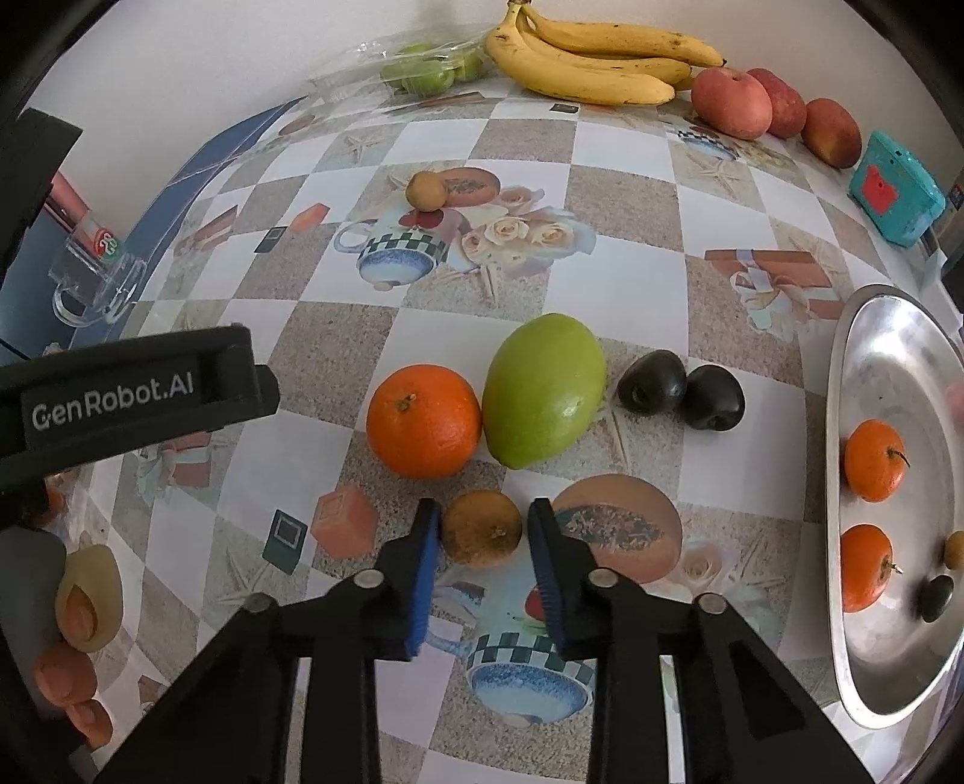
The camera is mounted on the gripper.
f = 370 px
Question: Figure out the length of the smooth green egg-shaped fruit at (547, 374). In m, please. A rough figure will do.
Answer: 0.05 m end to end.

Question: Give me the width of the round orange at (423, 423), please. In m, please. A rough figure will do.
Answer: Somewhere near 0.04 m.

Question: I'd like to know the width of the smooth green egg-shaped fruit at (547, 374). In m, please. A rough figure will do.
Answer: I'd say 0.04 m.

